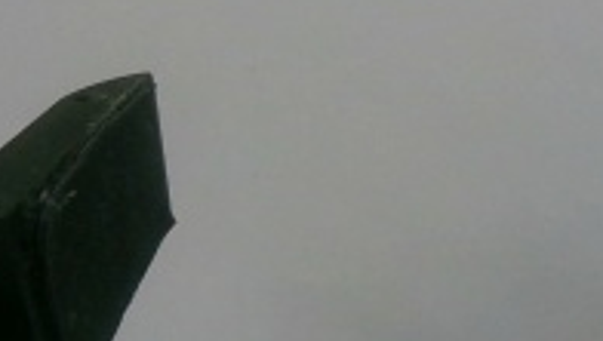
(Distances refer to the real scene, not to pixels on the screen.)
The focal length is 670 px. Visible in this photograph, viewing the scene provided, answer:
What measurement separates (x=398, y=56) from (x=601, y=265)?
116mm

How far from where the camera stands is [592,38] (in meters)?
0.245

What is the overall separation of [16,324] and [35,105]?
0.199 meters

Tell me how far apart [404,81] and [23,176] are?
180mm

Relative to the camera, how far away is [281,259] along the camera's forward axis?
0.619 feet

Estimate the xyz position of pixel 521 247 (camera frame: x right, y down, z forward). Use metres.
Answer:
(0.060, 0.021, 0.179)

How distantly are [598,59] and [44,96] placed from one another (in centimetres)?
20.7

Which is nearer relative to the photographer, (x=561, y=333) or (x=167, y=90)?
(x=561, y=333)

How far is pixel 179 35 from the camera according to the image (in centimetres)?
28.4

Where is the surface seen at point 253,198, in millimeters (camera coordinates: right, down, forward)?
(-14, 8, 208)

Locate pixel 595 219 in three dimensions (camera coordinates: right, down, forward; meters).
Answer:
(0.083, 0.014, 0.181)

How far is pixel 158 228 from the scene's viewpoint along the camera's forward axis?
0.107 meters

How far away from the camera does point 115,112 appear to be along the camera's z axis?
0.303 feet

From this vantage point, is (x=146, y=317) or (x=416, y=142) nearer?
(x=146, y=317)

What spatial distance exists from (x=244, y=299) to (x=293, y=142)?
0.062 m

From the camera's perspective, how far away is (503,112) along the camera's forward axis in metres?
0.220

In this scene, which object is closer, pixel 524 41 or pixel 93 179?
pixel 93 179

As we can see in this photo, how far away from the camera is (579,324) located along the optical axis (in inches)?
6.27

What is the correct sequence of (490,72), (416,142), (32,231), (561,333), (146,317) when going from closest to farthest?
(32,231) < (561,333) < (146,317) < (416,142) < (490,72)

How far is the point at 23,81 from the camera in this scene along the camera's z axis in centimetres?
27.3

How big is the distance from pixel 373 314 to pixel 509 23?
0.146 meters

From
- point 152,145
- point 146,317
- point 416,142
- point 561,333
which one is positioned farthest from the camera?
point 416,142

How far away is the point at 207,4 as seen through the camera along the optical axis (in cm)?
30.1
